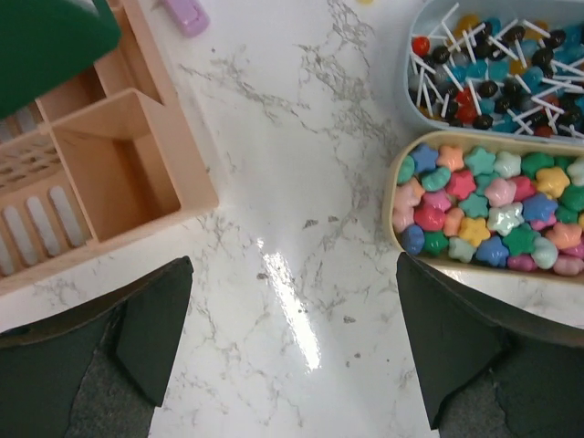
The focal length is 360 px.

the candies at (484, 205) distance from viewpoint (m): 0.283
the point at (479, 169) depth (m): 0.285
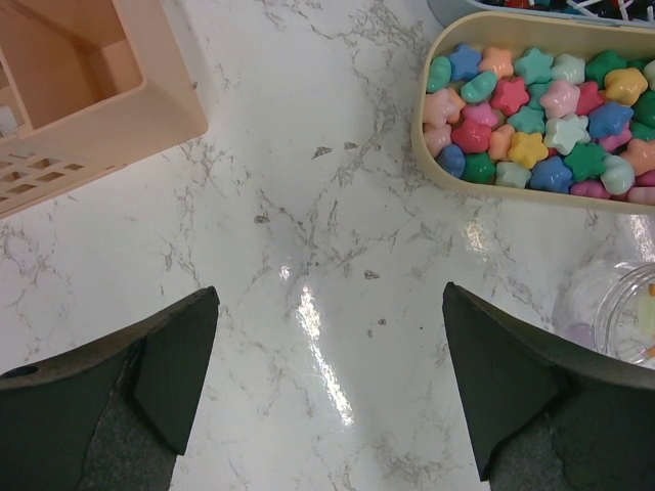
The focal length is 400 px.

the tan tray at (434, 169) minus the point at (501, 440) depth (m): 0.141
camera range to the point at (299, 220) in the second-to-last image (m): 0.313
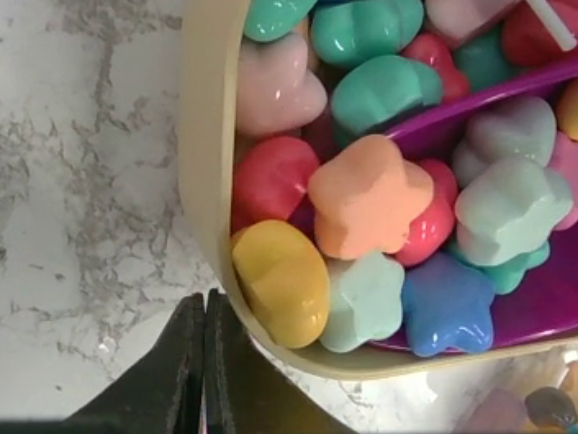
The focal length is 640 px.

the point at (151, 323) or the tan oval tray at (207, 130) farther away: point at (151, 323)
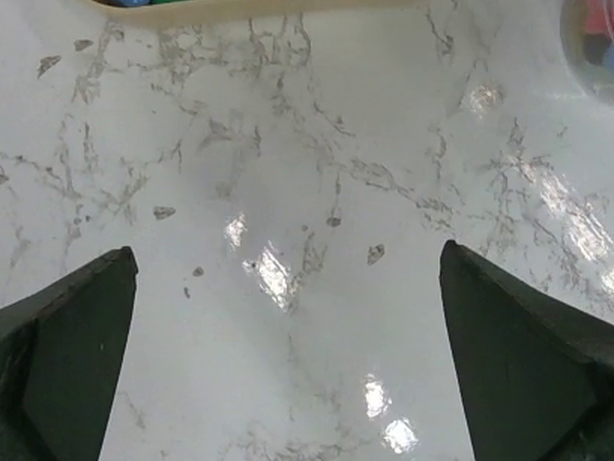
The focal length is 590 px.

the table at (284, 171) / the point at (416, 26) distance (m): 0.092
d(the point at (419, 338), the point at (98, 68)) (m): 0.204
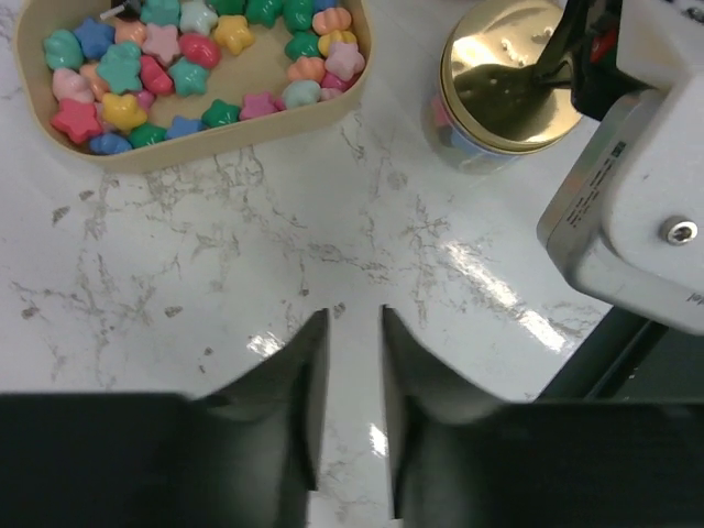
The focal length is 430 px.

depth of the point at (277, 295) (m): 0.276
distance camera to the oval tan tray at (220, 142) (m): 0.252
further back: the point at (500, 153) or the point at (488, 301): point at (488, 301)
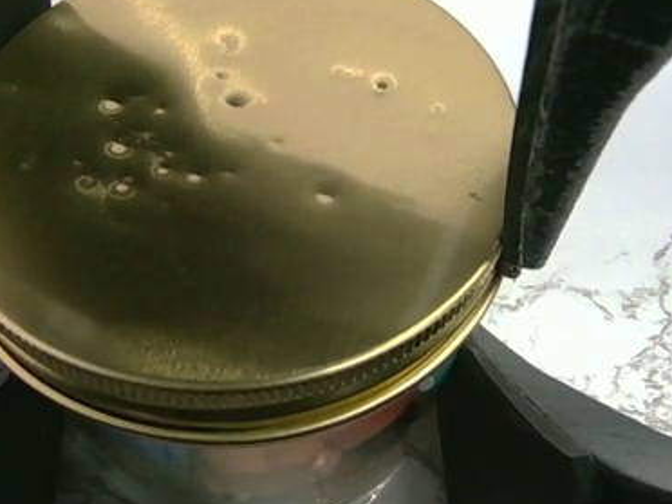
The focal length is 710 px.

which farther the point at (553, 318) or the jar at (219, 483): point at (553, 318)
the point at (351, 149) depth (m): 0.096
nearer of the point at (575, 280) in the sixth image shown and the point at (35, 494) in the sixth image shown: point at (35, 494) in the sixth image shown
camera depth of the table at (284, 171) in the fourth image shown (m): 0.282
